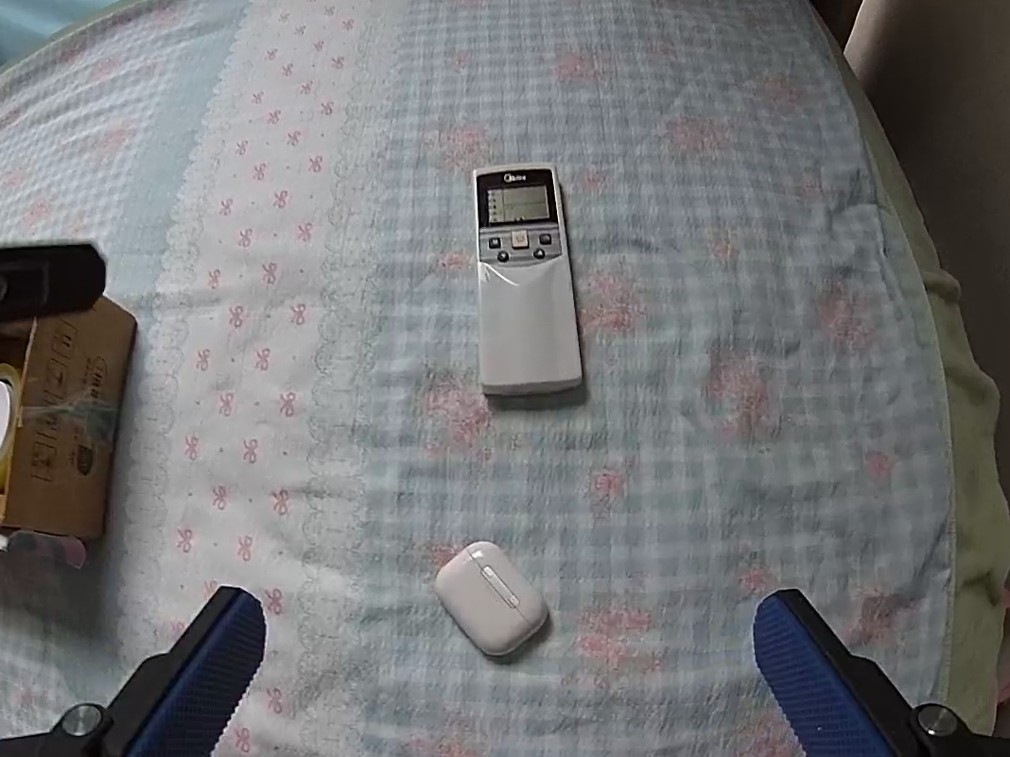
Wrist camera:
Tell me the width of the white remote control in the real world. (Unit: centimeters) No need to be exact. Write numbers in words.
five centimetres

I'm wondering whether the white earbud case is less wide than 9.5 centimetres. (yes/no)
yes

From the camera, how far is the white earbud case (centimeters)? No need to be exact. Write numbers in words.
twenty-nine centimetres

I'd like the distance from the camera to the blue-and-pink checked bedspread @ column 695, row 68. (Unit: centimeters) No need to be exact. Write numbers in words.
thirty-eight centimetres

